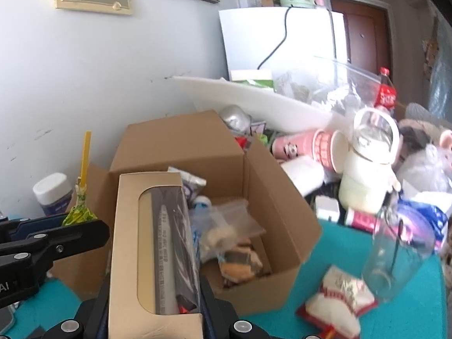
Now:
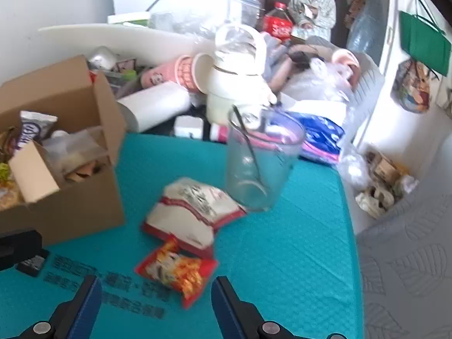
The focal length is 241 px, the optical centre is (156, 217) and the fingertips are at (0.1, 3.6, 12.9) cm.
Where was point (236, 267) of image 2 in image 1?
out of view
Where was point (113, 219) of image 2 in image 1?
[275, 304]
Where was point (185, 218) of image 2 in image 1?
[341, 310]
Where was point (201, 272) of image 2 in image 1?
out of view
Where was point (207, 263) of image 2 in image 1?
out of view
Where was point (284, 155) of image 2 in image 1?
[414, 251]
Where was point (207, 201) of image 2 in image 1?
[352, 293]
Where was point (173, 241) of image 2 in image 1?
[332, 331]
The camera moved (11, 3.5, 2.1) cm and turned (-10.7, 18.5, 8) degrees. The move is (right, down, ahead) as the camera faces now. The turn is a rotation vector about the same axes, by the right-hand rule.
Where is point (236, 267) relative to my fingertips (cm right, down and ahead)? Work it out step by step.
Same point in image 1: out of view, so can't triangulate
Depth ≈ 23.6 cm
Right of the camera ≈ 8.3 cm
Down from the camera ≈ 5.1 cm
Offset = (right, down, depth) - fingertips = (8.3, 5.1, 23.6) - (0.1, 3.6, 12.9) = (8.2, 1.5, 10.7) cm
If I closed now, would that point be between the fingertips? no
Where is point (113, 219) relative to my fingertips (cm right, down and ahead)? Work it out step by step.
Same point in image 1: (275, 304)
Lens distortion: too large to triangulate
Depth ≈ 26.8 cm
Right of the camera = (x - centre x) · depth / focal length = (113 - 156) · 26.8 / 241 = -4.8 cm
Down from the camera = (y - centre y) · depth / focal length = (219 - 217) · 26.8 / 241 = 0.2 cm
Offset = (right, down, depth) - fingertips = (-4.8, 0.2, 26.8) - (0.1, 3.6, 12.9) = (-4.9, -3.4, 13.9) cm
If I closed now, would that point be between the fingertips? no
